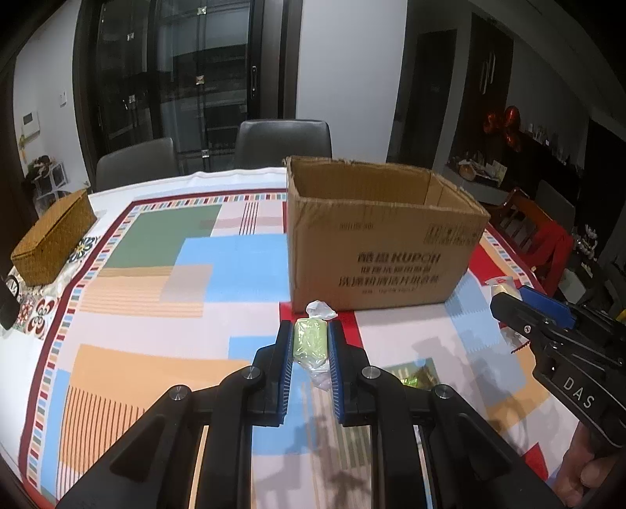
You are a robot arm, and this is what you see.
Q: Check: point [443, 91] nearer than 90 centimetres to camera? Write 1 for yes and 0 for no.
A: 0
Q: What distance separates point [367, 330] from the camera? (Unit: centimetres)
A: approx. 28.4 centimetres
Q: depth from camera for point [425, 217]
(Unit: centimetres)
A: approx. 21.2 centimetres
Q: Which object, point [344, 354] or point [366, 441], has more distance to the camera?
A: point [366, 441]
